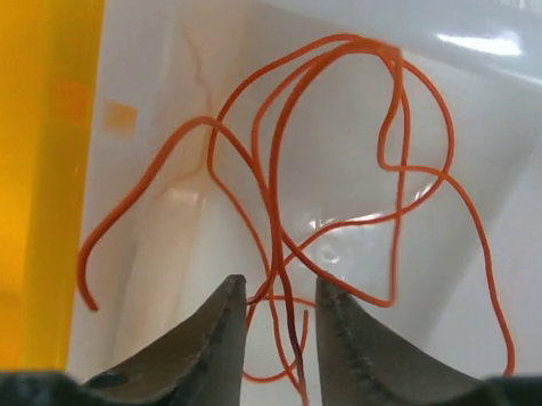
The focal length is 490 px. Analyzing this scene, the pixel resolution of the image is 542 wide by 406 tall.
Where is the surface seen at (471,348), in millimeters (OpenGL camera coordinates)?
(79, -57, -189)

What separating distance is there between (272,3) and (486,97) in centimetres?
7.1

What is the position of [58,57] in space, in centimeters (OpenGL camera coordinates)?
(-6.8, 4.6, -15.8)

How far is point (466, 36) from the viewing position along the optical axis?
0.473ft

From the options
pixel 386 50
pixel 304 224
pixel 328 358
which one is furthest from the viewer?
pixel 304 224

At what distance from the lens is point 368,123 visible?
156 millimetres

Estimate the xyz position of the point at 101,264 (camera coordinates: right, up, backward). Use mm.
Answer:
(-64, -23, -186)

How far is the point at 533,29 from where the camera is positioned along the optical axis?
0.14 meters

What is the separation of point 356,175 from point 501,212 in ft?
0.17

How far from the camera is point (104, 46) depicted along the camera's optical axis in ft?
0.51

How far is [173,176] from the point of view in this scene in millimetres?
171

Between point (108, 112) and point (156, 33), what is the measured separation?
1.21 inches

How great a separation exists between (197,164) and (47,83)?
0.06 metres

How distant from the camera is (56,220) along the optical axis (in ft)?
0.59

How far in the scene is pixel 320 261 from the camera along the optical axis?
0.585 ft

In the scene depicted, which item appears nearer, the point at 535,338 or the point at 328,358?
the point at 328,358

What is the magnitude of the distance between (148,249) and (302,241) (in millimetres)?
58

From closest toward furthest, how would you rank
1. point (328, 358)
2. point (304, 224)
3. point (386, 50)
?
point (328, 358) < point (386, 50) < point (304, 224)

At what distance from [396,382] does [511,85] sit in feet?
0.38

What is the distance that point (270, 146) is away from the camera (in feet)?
0.53

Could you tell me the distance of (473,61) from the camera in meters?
0.15

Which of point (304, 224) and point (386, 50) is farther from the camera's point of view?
point (304, 224)
